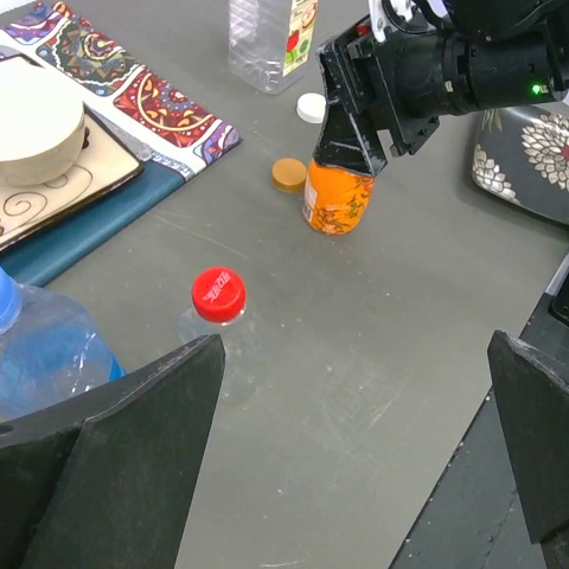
1. To push the red cap at 219,295 toward the orange juice bottle at 338,195, should I put my hand on the right or left side of the red cap at 219,295, as seen from the camera?
Left
2. Reading across the image the way English is read, which one comes earlier, the orange juice bottle at 338,195 or the red cap at 219,295?
The red cap
3. Scanning upward from the bottom edge of the image, which of the orange juice bottle at 338,195 or the red cap at 219,295 do you hit first?
The red cap
